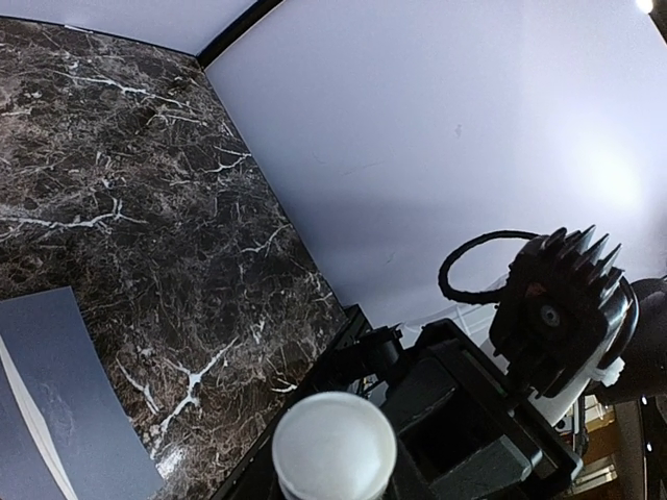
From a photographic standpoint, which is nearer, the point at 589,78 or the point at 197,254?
the point at 197,254

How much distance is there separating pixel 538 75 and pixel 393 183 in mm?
389

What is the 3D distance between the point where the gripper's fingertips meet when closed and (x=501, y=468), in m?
0.066

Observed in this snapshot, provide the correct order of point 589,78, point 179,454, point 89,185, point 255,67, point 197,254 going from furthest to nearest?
point 255,67
point 589,78
point 197,254
point 89,185
point 179,454

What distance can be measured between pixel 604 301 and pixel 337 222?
0.731m

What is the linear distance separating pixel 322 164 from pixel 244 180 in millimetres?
192

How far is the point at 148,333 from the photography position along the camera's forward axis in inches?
14.06

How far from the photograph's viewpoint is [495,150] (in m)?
0.639

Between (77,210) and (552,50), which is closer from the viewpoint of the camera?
(77,210)

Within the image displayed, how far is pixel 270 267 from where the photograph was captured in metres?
0.616

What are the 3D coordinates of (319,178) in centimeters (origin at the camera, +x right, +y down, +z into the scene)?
(-1.2, -16.3, 78.8)

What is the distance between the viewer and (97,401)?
266 millimetres

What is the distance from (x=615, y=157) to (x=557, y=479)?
0.720 metres

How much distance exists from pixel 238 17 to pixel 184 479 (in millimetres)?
915

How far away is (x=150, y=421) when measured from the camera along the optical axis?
1.003ft

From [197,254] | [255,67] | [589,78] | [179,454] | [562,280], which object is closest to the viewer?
[562,280]

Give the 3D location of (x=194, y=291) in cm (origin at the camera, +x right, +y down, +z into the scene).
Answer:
(-17.1, 5.2, 44.6)

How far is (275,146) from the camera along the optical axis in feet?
2.652

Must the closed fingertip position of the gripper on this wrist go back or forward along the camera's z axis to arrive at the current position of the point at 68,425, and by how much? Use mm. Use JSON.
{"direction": "forward", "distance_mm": 137}

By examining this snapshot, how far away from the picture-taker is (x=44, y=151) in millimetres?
322

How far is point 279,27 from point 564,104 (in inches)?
25.78

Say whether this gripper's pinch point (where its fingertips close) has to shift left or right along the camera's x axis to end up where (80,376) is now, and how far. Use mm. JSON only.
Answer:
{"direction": "left", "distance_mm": 228}

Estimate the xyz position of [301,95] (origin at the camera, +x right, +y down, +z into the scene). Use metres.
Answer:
(-0.052, -0.353, 0.757)

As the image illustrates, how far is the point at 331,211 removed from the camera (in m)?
0.796

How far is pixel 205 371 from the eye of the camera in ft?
1.307

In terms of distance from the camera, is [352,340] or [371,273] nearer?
[352,340]

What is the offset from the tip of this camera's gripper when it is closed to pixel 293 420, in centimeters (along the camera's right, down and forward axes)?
(-0.8, -2.4, -3.3)
